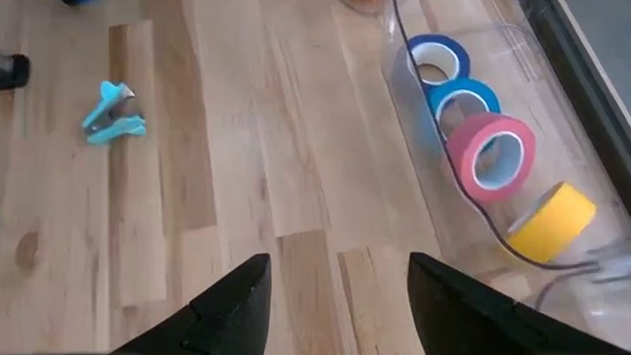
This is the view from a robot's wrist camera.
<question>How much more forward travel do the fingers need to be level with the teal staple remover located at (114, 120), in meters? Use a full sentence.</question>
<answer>Depth-wise, along the approach, the teal staple remover located at (114, 120) lies in front of the fingers by 0.242 m.</answer>
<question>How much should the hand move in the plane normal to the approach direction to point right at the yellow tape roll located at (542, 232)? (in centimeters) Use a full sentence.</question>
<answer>The in-plane displacement from the gripper axis to the yellow tape roll located at (542, 232) amounts to 13.7 cm to the right and 4.8 cm down.</answer>
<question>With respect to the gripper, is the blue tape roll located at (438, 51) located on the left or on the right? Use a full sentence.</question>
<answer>Horizontally, the blue tape roll located at (438, 51) is offset from the gripper to the right.</answer>
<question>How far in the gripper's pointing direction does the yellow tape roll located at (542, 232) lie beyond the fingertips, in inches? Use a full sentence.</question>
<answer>The approach depth from the fingertips to the yellow tape roll located at (542, 232) is about 5.0 in.</answer>
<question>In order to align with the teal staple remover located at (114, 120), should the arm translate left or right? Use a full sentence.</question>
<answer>The lateral correction needed for the teal staple remover located at (114, 120) is to the left.</answer>
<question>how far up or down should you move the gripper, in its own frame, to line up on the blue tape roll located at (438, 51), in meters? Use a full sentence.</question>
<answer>The up/down move of the end effector in its own frame that lines it up with the blue tape roll located at (438, 51) is 0.059 m up.</answer>
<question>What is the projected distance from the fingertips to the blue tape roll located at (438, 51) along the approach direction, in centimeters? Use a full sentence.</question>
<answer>The forward offset of the blue tape roll located at (438, 51) from the gripper's fingertips along the approach axis is 26.6 cm.</answer>
